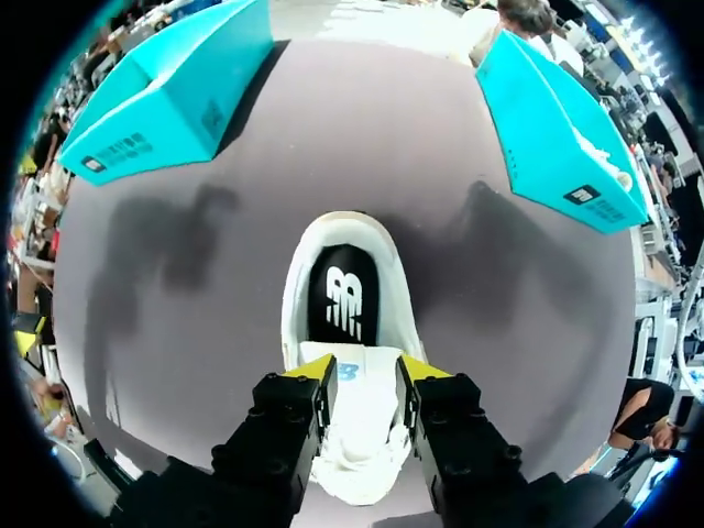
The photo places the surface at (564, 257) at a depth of 281 mm.
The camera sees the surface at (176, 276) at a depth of 204 mm.
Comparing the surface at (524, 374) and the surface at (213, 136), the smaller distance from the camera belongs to the surface at (213, 136).
